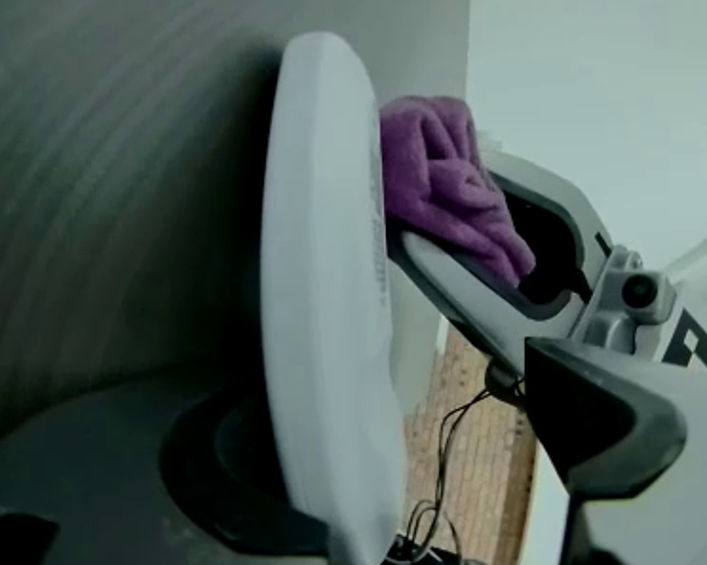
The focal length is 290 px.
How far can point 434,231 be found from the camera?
105 mm

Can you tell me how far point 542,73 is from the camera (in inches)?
19.04

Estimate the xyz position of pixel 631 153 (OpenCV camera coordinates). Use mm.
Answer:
(873, -367, 565)

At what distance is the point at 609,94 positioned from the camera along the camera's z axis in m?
0.439

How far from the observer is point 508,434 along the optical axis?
1.598 meters

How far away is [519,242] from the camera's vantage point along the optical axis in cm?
11.3

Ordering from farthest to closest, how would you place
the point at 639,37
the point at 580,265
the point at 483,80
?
the point at 483,80
the point at 639,37
the point at 580,265

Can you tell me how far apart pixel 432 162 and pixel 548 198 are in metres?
0.073

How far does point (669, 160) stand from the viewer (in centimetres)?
51.0

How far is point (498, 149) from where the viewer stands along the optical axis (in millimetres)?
710

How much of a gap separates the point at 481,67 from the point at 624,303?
745 mm

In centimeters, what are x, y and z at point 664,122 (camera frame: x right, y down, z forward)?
(86.8, -40.5, 41.4)

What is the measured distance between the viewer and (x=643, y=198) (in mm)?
713

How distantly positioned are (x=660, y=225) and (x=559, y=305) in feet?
4.692

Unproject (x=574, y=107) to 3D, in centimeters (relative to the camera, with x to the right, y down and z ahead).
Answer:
(59.9, -46.3, 52.8)

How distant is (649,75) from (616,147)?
0.281 meters

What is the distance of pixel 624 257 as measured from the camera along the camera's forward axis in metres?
0.109

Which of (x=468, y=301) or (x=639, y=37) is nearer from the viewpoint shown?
(x=468, y=301)

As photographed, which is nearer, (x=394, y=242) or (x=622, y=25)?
(x=394, y=242)

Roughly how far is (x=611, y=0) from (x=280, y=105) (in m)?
0.769

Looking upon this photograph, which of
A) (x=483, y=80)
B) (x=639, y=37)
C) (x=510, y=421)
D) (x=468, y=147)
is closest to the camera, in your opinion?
(x=468, y=147)

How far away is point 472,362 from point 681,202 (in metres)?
1.488

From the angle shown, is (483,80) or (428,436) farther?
(428,436)
